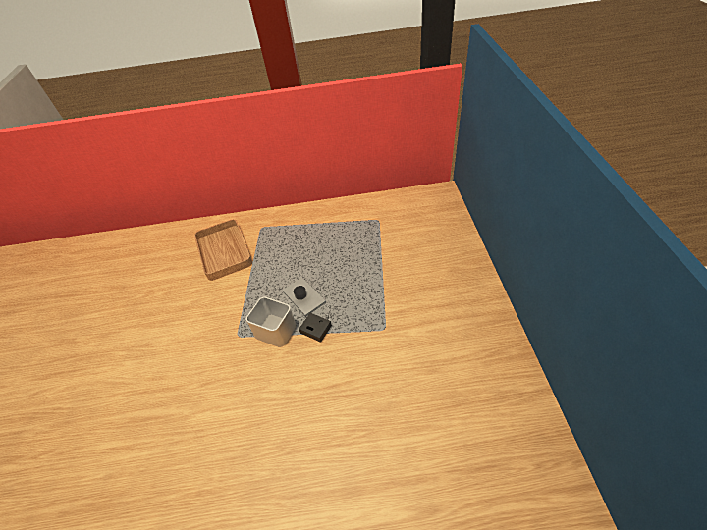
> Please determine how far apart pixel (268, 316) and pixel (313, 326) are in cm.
14.0
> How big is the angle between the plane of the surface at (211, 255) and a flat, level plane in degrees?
0
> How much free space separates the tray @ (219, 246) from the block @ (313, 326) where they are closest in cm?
28.1
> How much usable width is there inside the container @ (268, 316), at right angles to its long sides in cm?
7.6
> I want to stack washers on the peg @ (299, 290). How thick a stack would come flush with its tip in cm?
2.0
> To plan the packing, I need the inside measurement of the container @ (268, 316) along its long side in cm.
8.6
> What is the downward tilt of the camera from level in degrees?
49
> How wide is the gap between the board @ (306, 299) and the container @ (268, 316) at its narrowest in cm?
3.2
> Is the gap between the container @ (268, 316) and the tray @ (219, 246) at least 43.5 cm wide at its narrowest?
No.
